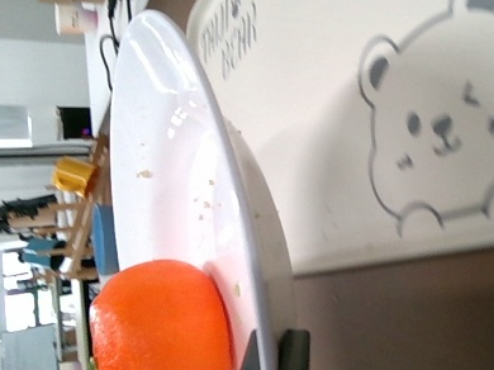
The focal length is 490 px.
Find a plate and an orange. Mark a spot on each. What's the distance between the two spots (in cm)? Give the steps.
Plate: at (191, 202), depth ≈ 25.4 cm
Orange: at (157, 318), depth ≈ 19.9 cm
Gap in the image plane ≈ 4.5 cm
Depth gap = 25.4 - 19.9 = 5.5 cm
Total distance = sqrt(gap in the image plane^2 + depth gap^2) = sqrt(4.5^2 + 5.5^2) = 7.1 cm
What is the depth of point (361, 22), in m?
0.265
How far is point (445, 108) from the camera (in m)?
0.215
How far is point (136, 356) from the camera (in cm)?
18.9
